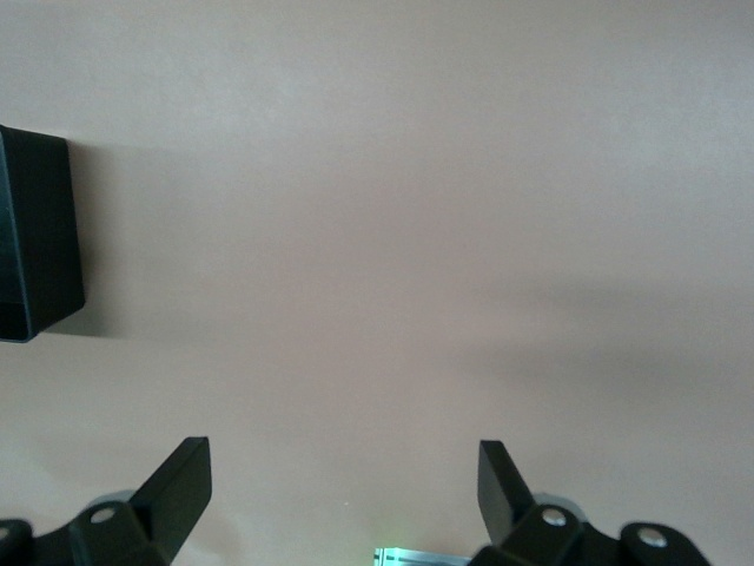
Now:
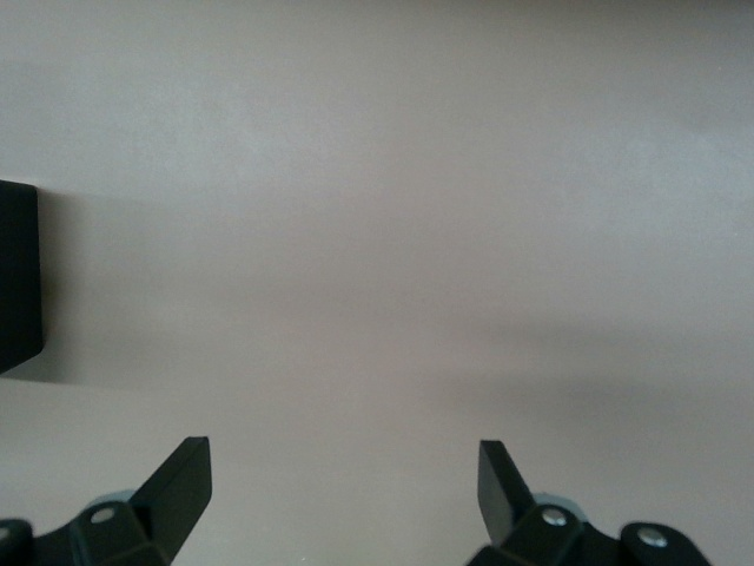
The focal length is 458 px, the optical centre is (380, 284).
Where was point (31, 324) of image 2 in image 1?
[72, 279]
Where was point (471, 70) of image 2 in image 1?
out of view
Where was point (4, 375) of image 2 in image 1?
[46, 331]
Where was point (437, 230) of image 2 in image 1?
[478, 170]
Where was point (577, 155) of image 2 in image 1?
[632, 82]
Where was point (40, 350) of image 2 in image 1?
[81, 307]
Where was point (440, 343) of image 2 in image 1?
[481, 289]
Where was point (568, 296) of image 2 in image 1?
[617, 237]
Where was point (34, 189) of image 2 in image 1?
[64, 141]
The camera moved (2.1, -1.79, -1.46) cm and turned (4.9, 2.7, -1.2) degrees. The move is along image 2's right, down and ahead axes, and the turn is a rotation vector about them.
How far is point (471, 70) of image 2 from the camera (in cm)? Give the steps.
In image 1: out of view, so can't triangulate
Estimated depth ≈ 52.0 cm
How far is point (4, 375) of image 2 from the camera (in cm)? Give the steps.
In image 1: (46, 331)
Lens distortion: small
Without the rotation = (46, 331) rotated by (-4.9, -2.7, 1.2) degrees = (6, 366)
Parallax in y = 366 - 375 = -9 px, too small to triangulate
Estimated depth ≈ 60.7 cm
